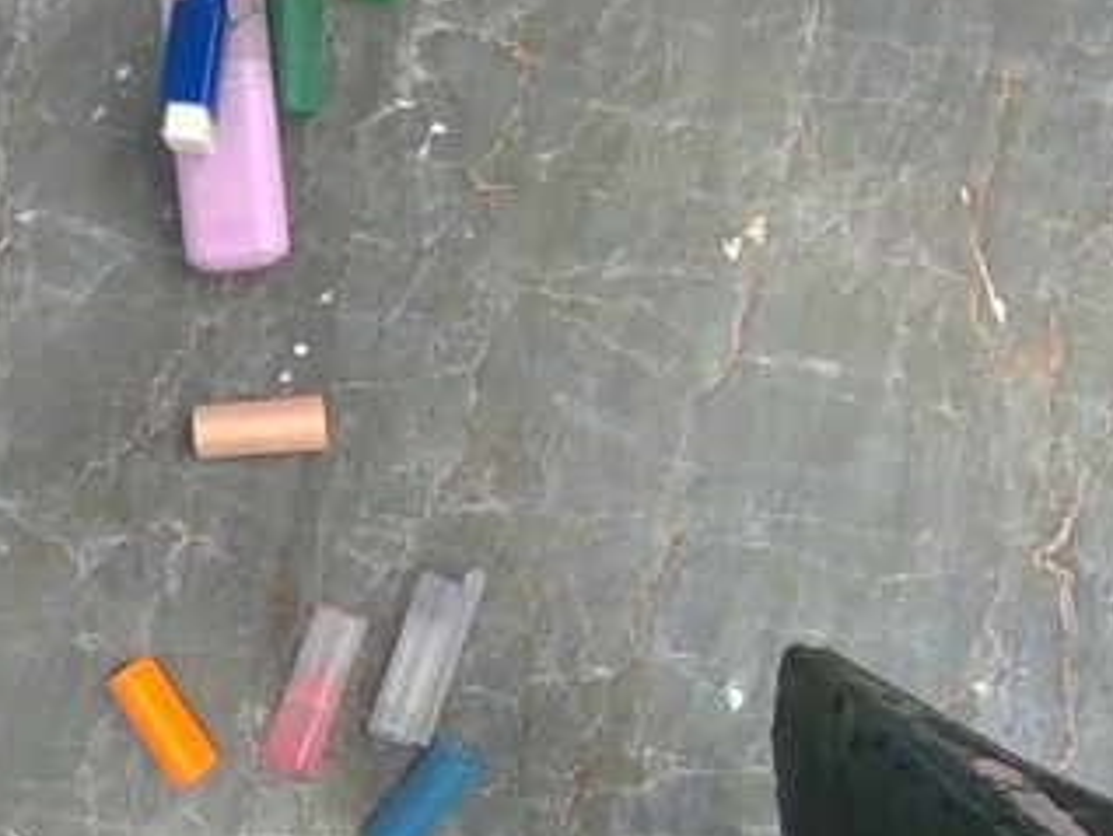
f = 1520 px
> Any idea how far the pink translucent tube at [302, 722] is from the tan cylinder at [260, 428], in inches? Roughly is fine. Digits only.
3
